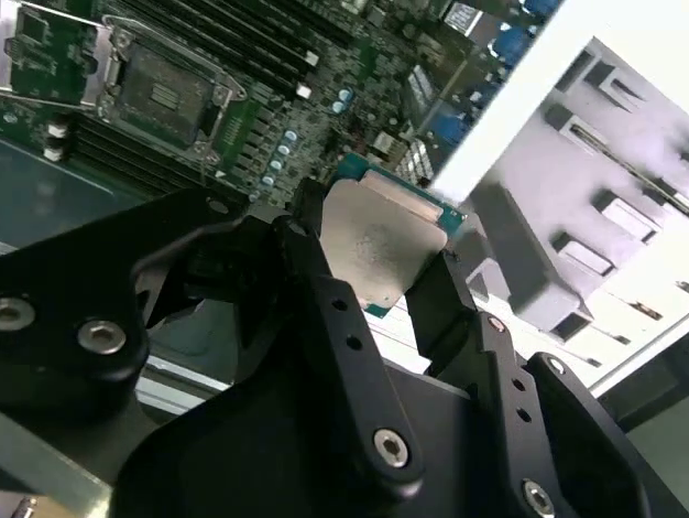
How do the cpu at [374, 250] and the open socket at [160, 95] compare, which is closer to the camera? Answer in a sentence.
The nearer to the camera, of the cpu at [374, 250] and the open socket at [160, 95], is the cpu.

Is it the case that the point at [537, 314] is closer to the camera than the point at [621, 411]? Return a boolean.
true

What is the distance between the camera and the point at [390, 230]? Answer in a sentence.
Looking through the camera, the point at [390, 230] is about 0.140 m away.

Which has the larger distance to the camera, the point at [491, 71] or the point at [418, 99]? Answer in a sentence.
In this photo, of the point at [491, 71] and the point at [418, 99], the more distant one is the point at [418, 99].

